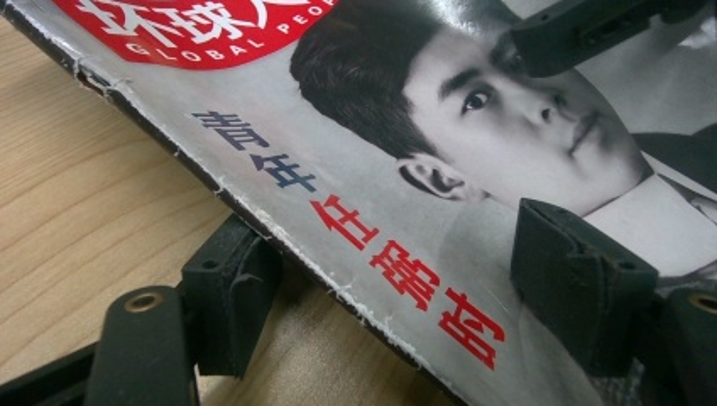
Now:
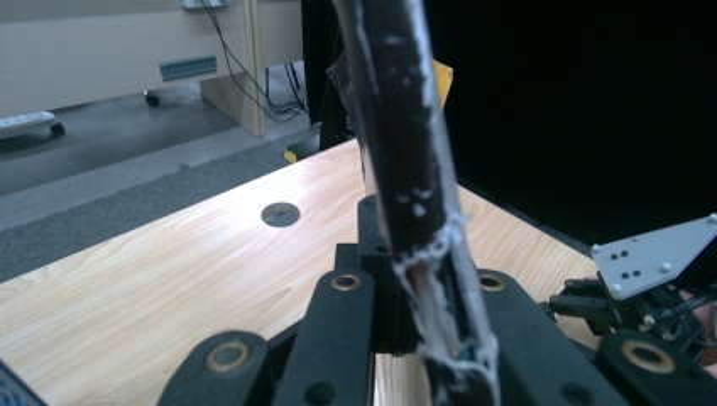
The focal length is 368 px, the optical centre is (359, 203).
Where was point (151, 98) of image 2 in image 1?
out of view
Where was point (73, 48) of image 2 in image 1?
out of view
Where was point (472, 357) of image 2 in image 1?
moved
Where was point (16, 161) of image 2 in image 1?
out of view
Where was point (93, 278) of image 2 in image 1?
out of view
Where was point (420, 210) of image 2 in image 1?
moved
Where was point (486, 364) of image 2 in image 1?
moved
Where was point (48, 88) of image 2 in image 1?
out of view
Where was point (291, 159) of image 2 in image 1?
out of view
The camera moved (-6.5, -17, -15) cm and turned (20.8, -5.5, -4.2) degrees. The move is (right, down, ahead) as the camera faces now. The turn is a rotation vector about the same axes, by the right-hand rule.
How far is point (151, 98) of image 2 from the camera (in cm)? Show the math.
Match in image 1: out of view, so can't triangulate
Depth ≈ 196.3 cm
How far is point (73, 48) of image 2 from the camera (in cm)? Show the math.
Match in image 1: out of view, so can't triangulate
Depth ≈ 115.0 cm
